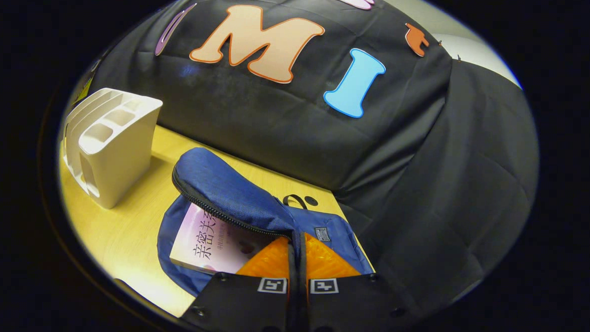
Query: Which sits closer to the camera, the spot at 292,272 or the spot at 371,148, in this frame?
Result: The spot at 292,272.
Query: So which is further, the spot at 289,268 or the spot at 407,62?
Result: The spot at 407,62.
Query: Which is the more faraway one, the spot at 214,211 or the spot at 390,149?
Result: The spot at 390,149.
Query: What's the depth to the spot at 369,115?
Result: 53.6 centimetres.
